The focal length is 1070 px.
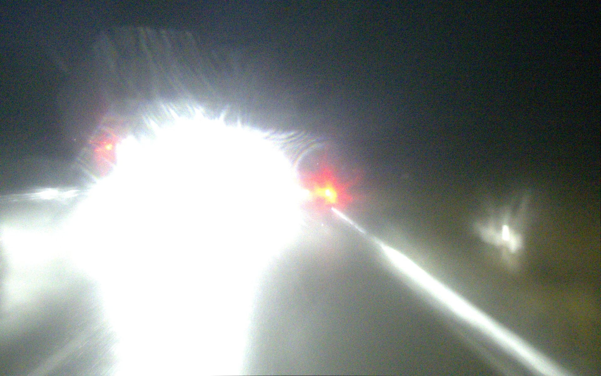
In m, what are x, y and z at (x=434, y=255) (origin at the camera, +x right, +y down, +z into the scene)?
(2.10, 1.09, 16.51)

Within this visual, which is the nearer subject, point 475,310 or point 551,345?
point 551,345

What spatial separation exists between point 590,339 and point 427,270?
8.05m

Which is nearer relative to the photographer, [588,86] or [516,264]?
[516,264]

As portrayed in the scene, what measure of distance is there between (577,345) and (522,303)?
254 centimetres

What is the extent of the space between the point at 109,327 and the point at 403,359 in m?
3.12

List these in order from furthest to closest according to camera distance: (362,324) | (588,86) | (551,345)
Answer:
(588,86) → (362,324) → (551,345)

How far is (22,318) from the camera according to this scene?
424 inches

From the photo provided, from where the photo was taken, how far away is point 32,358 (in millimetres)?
8378

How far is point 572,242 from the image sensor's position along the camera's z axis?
14.5 metres

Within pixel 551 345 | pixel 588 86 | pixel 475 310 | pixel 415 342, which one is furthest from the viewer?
pixel 588 86

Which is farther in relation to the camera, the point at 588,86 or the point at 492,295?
the point at 588,86

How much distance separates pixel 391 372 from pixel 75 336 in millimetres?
2916

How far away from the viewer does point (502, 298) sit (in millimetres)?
11390

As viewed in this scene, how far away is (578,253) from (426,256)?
4.21 meters

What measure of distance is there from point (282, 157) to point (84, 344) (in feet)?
60.0

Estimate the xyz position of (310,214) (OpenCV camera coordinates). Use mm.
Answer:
(310, 754, 27277)

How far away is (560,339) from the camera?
28.9 feet

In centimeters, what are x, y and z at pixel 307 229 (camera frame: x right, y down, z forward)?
(23, 115, 2731)

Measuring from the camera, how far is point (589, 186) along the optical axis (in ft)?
60.0

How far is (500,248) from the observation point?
12573 mm

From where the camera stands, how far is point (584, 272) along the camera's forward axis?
41.4ft

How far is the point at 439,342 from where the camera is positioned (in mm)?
9521
